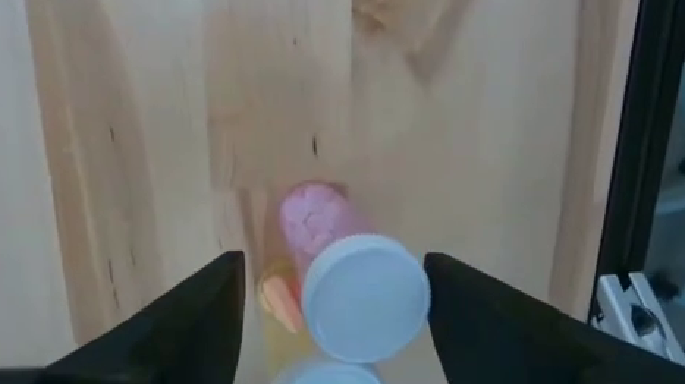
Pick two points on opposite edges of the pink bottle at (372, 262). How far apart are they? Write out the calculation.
Physical span ≈ 2.2 cm
Endpoints: (301, 281), (411, 253)
Apparent span = √((411 − 301)² + (281 − 253)²) = 114 px
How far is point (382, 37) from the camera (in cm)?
14.0
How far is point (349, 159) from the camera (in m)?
0.148
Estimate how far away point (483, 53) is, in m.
0.146
